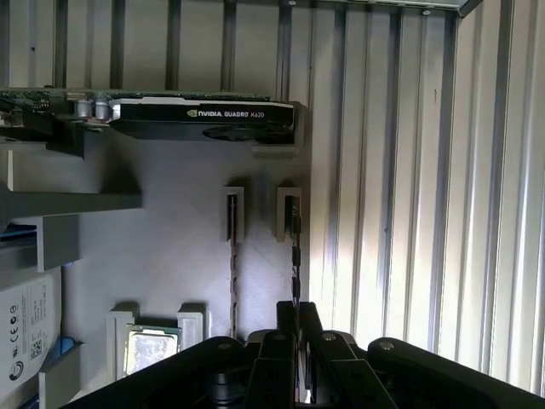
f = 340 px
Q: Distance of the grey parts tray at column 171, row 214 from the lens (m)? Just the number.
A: 0.232
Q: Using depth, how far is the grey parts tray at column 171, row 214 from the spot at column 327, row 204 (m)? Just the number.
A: 0.109
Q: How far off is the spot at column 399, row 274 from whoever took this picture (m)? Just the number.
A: 0.245
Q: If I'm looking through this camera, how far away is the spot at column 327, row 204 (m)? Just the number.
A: 0.240
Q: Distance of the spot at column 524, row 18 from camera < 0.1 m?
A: No.
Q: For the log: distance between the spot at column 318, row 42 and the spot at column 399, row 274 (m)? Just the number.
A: 0.176
